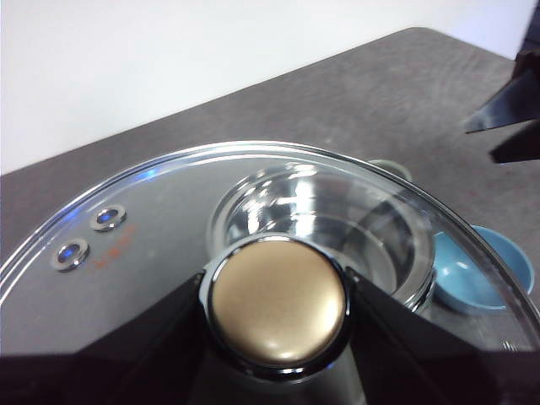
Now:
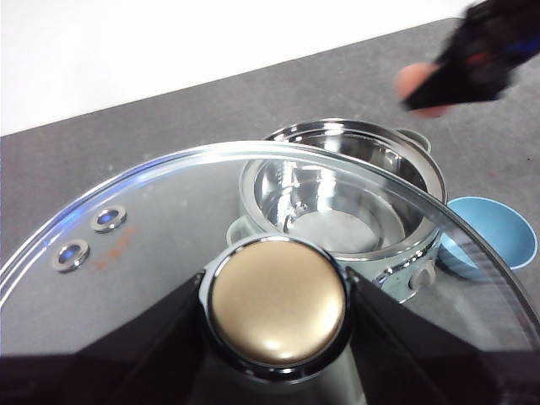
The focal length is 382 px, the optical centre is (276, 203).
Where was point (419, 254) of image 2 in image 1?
[414, 308]
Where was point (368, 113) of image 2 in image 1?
[339, 136]
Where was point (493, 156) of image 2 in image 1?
[472, 172]
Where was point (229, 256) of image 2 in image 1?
moved
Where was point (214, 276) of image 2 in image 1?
moved
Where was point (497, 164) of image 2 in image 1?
[477, 181]
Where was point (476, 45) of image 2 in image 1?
moved
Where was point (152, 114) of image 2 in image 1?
[110, 156]
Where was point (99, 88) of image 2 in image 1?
[50, 134]
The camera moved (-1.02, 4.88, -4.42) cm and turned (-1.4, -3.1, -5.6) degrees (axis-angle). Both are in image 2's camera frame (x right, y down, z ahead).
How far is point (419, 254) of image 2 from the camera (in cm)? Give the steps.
Same point in image 1: (414, 308)
Lens distortion: small
Corrected for the turn = (414, 308) rotated by (1.4, 3.1, 5.6) degrees = (426, 314)
Parallax in y = 314 - 254 = 60 px
Pixels from centre = 314 - 203 = 111 px
Depth = (focal length * move down - pixels from centre * move ahead) / parallax = (382 * 4.88 - 111 * (-4.42)) / 60 = (1864.16 - (-490.62)) / 60 = 2354.78 / 60 = 39.2 cm
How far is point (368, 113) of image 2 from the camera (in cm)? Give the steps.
Same point in image 1: (339, 136)
Lens distortion: small
Corrected for the turn = (339, 136) rotated by (1.4, 3.1, 5.6) degrees = (368, 133)
Parallax in y = 133 - 113 = 20 px
Pixels from centre = 133 - 203 = -70 px
Depth = (focal length * move down - pixels from centre * move ahead) / parallax = (382 * 4.88 - (-70) * (-4.42)) / 20 = (1864.16 - 309.4) / 20 = 1554.76 / 20 = 77.7 cm
